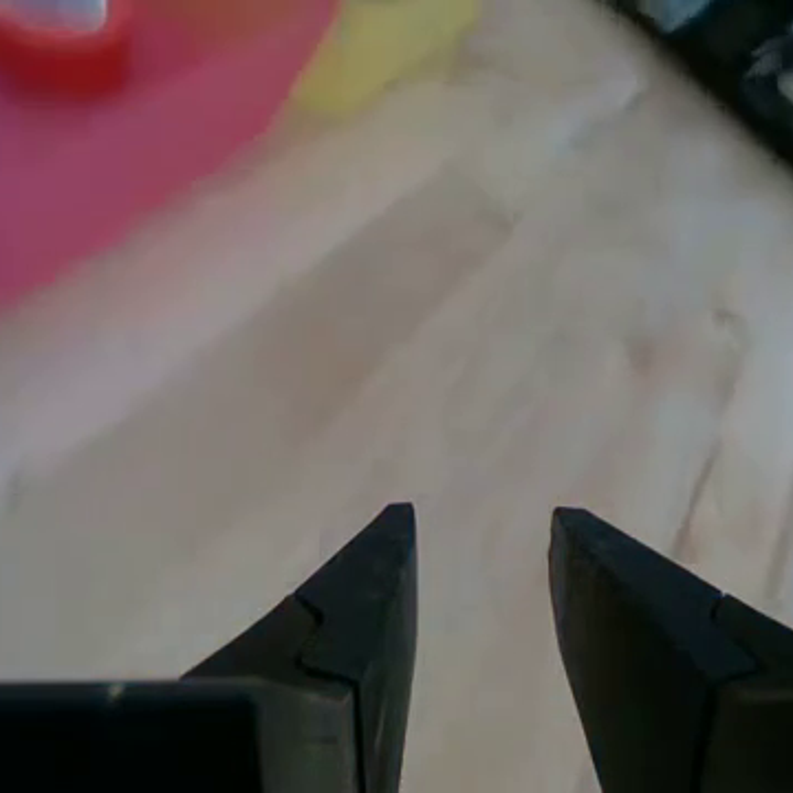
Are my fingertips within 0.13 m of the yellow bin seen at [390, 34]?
No
